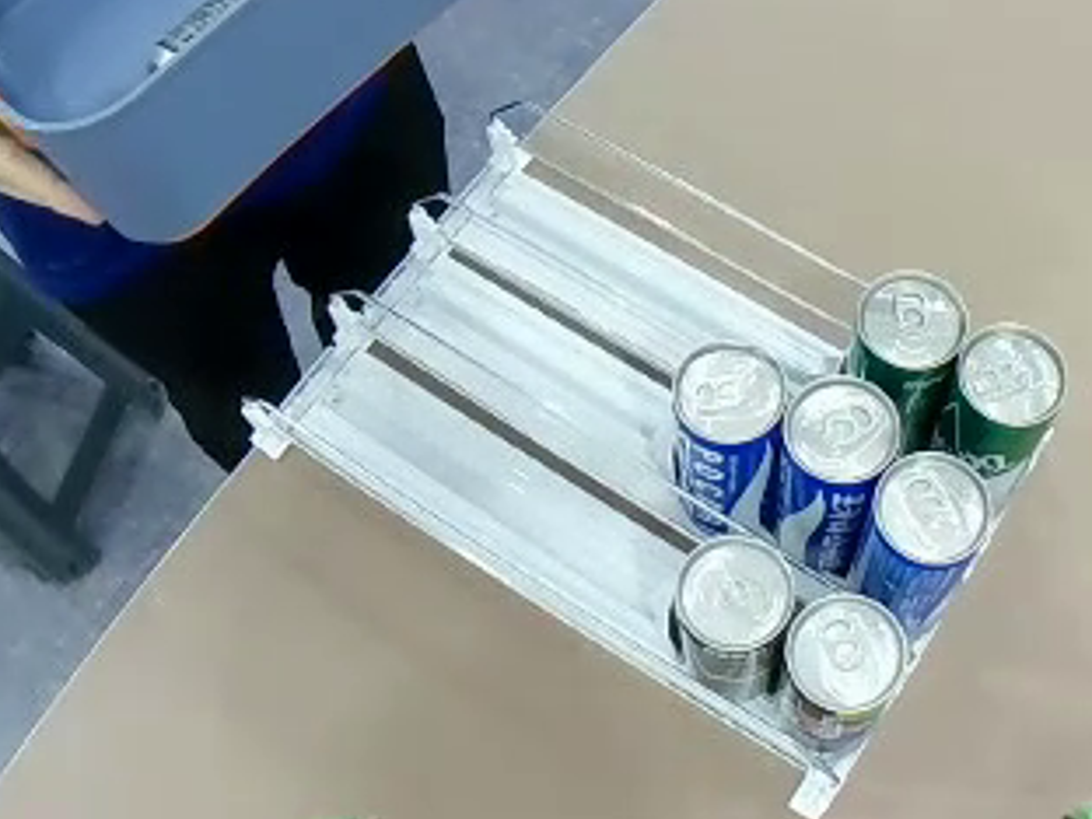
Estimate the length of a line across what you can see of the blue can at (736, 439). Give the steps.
Physical size ~ 4.4 cm
Edges: (677, 439), (775, 439)
Size in pixels = 775 - 677 = 98 px
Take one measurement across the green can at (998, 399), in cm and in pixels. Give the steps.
Physical size ~ 4.8 cm
Edges: (954, 385), (1053, 418)
Size in pixels = sqrt((1053 - 954)**2 + (418 - 385)**2) = 104 px
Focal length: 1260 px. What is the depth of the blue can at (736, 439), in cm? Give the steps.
Distance = focal length * physical size / size in pixels = 1260 * 4.4 / 98 = 56.6 cm
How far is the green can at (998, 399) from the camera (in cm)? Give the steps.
Distance = focal length * physical size / size in pixels = 1260 * 4.8 / 104 = 58.2 cm
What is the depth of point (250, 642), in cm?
65.0
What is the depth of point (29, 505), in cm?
142.9
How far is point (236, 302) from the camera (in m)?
0.982
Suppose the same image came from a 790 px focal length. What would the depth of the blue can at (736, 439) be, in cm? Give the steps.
Distance = focal length * physical size / size in pixels = 790 * 4.4 / 98 = 35.5 cm
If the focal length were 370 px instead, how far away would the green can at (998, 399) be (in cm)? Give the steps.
Distance = focal length * physical size / size in pixels = 370 * 4.8 / 104 = 17.1 cm
